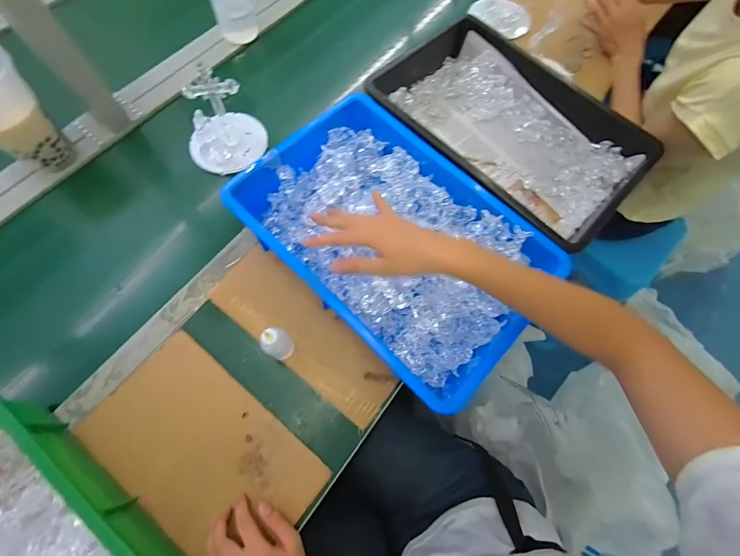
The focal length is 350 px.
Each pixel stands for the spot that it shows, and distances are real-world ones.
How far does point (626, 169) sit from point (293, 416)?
2.104 ft

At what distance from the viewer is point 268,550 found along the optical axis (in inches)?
15.33

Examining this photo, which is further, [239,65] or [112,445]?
[239,65]

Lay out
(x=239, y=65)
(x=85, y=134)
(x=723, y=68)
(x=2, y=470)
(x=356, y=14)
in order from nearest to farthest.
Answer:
(x=2, y=470) < (x=723, y=68) < (x=85, y=134) < (x=239, y=65) < (x=356, y=14)

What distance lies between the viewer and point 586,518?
0.730 meters

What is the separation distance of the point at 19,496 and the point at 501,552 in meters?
0.566

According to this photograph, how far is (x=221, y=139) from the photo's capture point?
608 mm

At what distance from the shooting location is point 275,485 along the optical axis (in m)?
0.439

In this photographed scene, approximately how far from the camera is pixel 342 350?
20.14 inches

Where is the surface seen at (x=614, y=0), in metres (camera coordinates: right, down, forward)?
(0.481, -0.547, 0.693)

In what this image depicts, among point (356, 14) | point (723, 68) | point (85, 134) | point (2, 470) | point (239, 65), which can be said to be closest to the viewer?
point (2, 470)

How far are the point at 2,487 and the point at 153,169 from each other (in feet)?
1.935

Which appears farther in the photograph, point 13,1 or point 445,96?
point 445,96

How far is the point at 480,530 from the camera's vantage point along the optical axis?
0.461m

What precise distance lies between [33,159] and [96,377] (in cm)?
35.2

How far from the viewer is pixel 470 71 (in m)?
0.652

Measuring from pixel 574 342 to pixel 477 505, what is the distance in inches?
12.10

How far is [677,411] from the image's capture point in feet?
0.921

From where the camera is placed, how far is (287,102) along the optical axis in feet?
2.760

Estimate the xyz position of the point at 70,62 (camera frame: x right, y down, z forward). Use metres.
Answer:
(-0.427, -0.307, 0.501)

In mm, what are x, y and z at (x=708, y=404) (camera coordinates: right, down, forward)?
(259, 97, 269)

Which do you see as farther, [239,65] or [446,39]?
[239,65]

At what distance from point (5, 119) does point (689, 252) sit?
5.876 feet
